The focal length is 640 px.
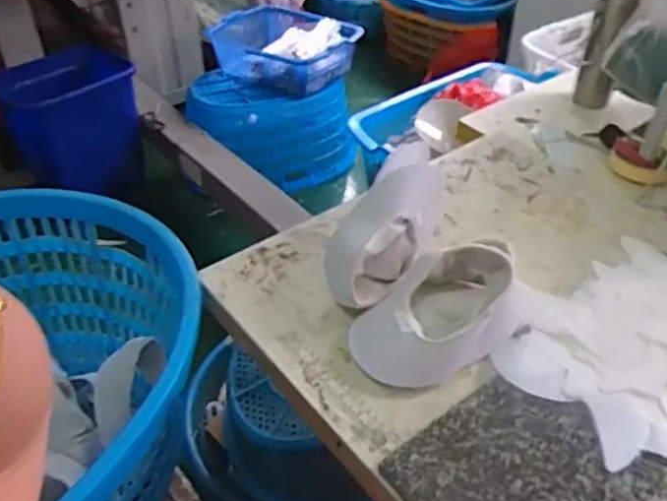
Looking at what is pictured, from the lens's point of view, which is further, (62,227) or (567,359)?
(62,227)

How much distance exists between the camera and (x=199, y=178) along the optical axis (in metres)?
1.998

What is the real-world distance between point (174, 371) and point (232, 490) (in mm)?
777

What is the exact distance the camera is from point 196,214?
6.854ft

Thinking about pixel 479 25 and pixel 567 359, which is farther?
pixel 479 25

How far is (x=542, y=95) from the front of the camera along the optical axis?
1.162 meters

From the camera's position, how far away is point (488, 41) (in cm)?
267.9

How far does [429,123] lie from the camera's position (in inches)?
47.66

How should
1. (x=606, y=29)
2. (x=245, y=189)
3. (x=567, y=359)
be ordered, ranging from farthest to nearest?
(x=245, y=189) > (x=606, y=29) > (x=567, y=359)

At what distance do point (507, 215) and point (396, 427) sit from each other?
1.212 ft

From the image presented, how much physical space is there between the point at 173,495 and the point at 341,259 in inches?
15.98

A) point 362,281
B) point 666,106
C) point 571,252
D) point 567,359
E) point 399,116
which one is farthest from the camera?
point 399,116

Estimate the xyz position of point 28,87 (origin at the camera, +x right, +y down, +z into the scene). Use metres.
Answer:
(-0.901, -0.482, 1.915)

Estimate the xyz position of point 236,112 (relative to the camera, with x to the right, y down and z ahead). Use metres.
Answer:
(-0.325, -0.463, 2.167)

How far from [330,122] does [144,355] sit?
1541mm

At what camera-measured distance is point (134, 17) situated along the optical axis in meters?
2.257

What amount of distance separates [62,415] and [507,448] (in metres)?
0.489

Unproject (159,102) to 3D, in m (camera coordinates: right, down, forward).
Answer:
(-0.565, -0.481, 2.104)

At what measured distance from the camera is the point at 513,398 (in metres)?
0.607

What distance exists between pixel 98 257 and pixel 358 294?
399mm

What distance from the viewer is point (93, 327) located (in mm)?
958

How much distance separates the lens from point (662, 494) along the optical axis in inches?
21.01
